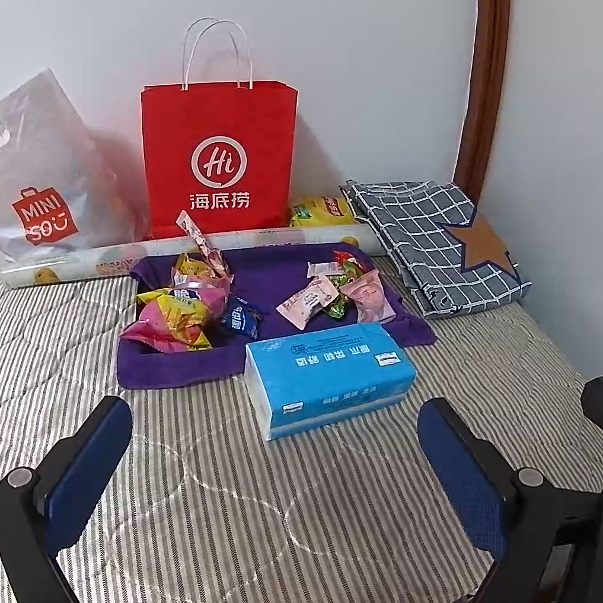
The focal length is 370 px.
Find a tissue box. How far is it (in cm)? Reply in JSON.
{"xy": [318, 377], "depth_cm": 33.0}
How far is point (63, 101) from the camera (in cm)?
40.1
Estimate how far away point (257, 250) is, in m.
0.557
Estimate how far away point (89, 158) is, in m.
0.459
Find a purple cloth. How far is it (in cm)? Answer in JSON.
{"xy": [269, 273], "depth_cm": 55.5}
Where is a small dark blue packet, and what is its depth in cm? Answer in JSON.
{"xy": [239, 316], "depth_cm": 43.9}
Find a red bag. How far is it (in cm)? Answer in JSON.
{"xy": [216, 142], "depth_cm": 50.5}
